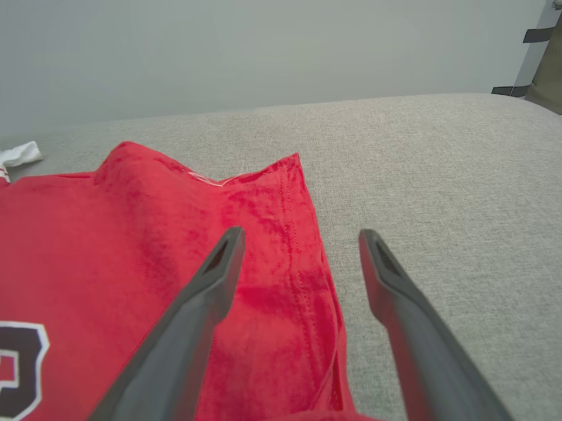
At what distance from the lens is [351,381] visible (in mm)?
122

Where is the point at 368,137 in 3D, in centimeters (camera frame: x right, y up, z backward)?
(8.2, 6.8, -26.7)

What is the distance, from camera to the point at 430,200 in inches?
7.67

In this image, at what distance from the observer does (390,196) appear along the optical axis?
201mm

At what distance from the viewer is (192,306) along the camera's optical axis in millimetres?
74

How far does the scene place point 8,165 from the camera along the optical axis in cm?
27.1

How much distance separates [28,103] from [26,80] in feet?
0.159

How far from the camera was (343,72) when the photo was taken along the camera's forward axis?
0.512 m

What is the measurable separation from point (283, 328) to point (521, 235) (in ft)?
0.504

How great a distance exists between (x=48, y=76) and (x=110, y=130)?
32.6 cm

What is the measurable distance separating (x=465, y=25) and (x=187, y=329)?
23.25 inches

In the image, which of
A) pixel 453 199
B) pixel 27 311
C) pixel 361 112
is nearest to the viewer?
pixel 27 311

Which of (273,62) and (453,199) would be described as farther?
(273,62)

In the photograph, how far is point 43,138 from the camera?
34.2 cm

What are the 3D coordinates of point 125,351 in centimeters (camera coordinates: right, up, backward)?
(-7.3, -6.6, -13.5)

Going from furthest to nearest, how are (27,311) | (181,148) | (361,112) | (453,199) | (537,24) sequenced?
(537,24) → (361,112) → (181,148) → (453,199) → (27,311)

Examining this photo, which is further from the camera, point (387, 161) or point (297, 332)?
point (387, 161)

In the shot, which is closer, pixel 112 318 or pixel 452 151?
pixel 112 318

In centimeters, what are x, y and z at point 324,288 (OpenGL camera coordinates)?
(2.2, -4.0, -14.5)

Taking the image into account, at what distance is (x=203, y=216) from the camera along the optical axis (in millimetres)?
186

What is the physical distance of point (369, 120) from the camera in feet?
0.979

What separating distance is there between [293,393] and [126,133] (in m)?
0.319

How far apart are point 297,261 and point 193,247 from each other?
59 mm
